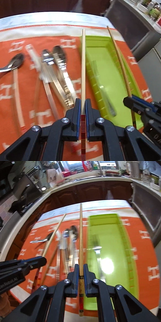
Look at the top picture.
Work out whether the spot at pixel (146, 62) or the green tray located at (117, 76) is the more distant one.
spot at pixel (146, 62)

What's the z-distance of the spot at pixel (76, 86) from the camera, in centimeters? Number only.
25.1

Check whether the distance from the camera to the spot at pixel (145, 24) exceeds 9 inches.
yep

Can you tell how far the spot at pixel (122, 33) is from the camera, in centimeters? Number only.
74.6

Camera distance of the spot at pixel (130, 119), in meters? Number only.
0.243

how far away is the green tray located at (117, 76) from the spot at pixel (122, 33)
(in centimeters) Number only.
66.0

